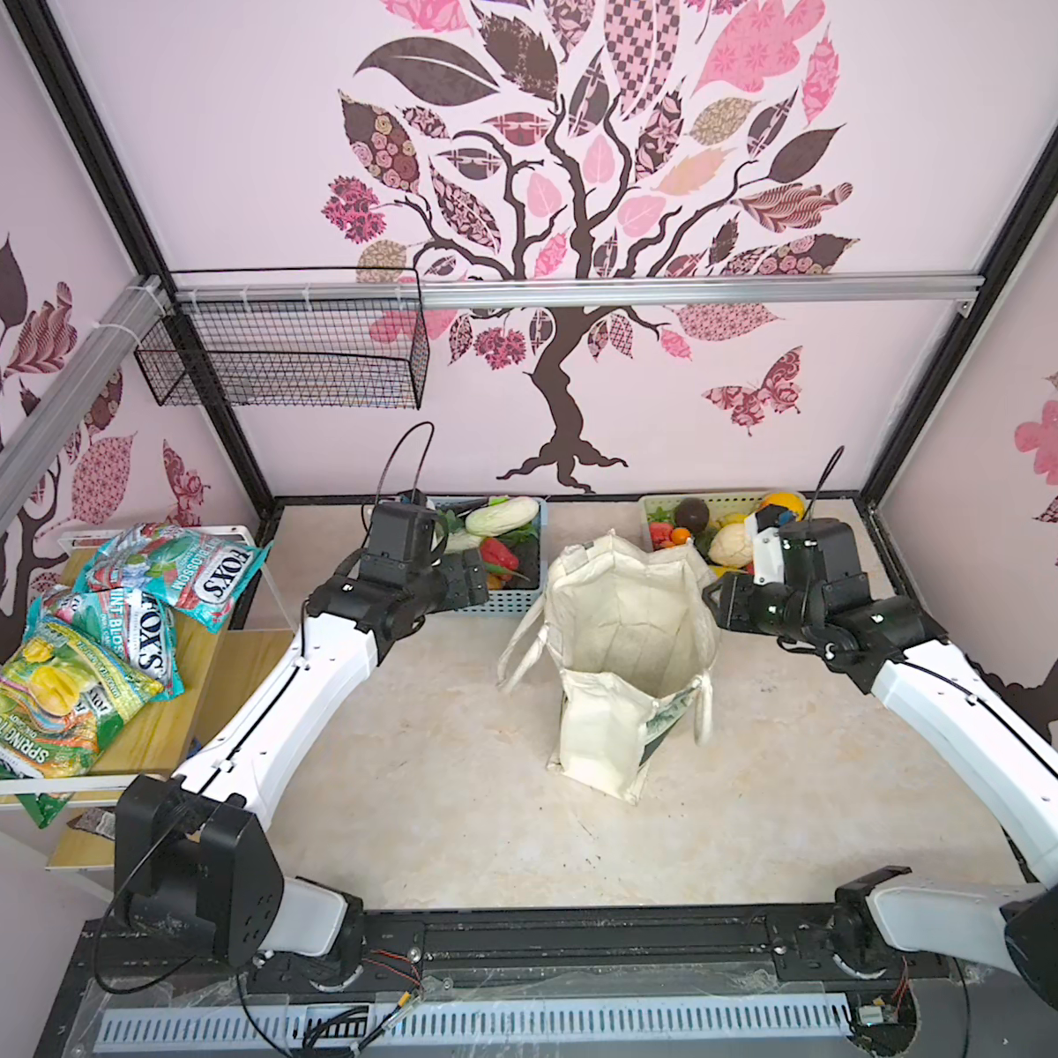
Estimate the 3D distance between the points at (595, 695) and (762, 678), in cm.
36.0
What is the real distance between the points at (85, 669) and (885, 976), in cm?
90.0
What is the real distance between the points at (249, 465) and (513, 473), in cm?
48.2
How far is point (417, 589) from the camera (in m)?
0.67
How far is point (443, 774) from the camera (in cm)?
90.2
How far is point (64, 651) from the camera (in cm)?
56.8
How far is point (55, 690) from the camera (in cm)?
54.9
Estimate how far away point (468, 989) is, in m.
0.74
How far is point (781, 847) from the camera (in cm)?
83.7
